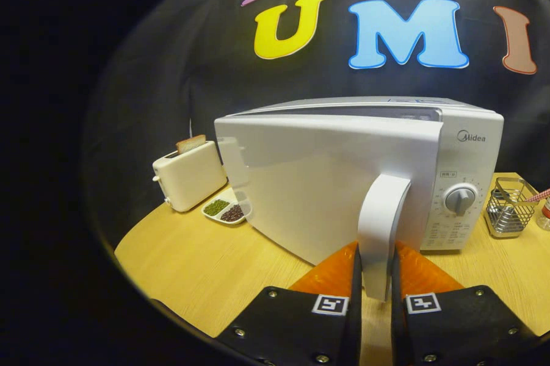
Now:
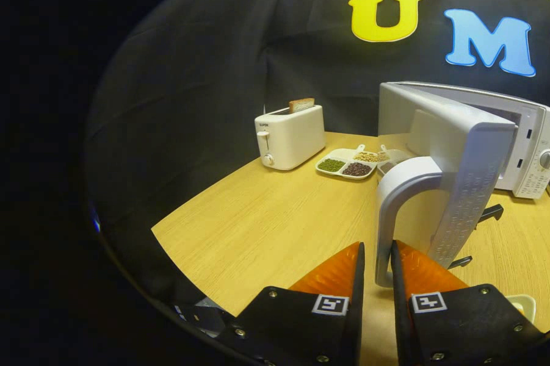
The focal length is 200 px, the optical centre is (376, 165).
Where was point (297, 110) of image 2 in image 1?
[184, 151]
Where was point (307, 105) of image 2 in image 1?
[196, 144]
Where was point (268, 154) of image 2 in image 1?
[167, 196]
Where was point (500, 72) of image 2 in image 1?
[420, 68]
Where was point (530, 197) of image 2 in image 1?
[448, 249]
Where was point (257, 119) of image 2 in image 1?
[154, 164]
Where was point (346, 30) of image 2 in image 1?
[250, 50]
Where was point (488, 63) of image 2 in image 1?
[402, 60]
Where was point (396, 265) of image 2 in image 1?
on the gripper
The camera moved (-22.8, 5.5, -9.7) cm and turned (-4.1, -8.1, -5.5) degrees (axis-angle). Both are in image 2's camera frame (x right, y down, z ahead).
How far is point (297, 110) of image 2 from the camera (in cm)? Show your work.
Match in image 1: (184, 151)
Lens distortion: too large to triangulate
Depth ≈ 49.2 cm
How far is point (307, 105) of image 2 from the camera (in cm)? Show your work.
Match in image 1: (196, 144)
Lens distortion: too large to triangulate
Depth ≈ 52.4 cm
